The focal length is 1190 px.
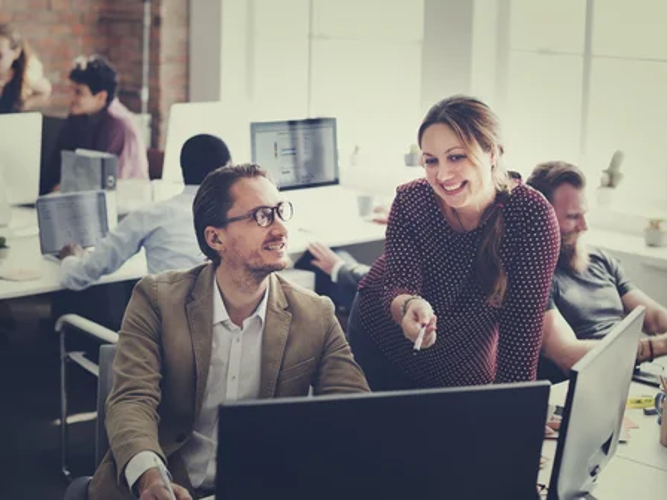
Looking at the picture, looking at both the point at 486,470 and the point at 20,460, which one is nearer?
the point at 486,470

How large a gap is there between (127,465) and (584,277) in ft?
6.10

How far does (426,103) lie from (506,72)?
415 mm

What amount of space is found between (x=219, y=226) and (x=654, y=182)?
2.99m

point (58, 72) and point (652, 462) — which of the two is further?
point (58, 72)

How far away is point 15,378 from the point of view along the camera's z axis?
534cm

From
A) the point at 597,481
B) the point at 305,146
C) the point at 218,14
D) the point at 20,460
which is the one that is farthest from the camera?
the point at 218,14

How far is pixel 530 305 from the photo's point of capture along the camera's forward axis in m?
2.94

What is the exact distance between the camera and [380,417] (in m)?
1.73

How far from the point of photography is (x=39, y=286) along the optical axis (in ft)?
14.0

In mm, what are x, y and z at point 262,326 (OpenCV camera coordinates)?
(-155, 168, 2614)

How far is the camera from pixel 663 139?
504 centimetres

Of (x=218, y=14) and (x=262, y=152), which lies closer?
(x=262, y=152)

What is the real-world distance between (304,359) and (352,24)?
413 cm

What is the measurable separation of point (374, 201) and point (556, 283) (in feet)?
7.23

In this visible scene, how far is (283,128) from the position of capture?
5.17 meters

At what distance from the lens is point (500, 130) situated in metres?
3.07

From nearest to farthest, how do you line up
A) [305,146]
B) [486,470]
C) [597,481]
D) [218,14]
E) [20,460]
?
[486,470] → [597,481] → [20,460] → [305,146] → [218,14]

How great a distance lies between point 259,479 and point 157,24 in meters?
5.58

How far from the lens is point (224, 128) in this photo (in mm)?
5856

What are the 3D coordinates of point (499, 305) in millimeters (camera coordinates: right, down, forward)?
(418, 141, 2986)

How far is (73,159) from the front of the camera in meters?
5.22

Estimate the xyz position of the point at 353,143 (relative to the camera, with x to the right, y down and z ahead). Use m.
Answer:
(0.11, -0.59, 6.54)
